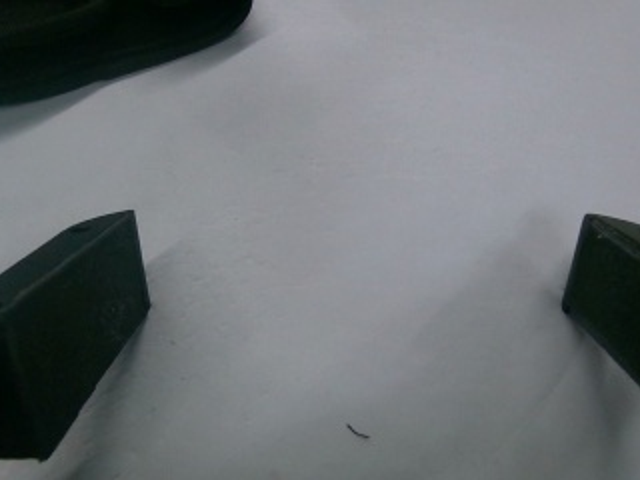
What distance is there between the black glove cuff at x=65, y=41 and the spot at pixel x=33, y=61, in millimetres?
10mm
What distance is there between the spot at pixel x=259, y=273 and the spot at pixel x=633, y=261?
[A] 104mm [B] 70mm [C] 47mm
[B] 70mm
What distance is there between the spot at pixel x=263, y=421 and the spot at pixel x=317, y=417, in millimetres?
11mm
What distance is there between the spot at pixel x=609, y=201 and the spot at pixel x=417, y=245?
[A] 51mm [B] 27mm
[A] 51mm
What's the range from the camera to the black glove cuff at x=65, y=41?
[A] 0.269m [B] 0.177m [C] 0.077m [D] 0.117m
[D] 0.117m
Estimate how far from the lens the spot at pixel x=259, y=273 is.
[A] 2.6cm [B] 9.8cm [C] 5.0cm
[B] 9.8cm
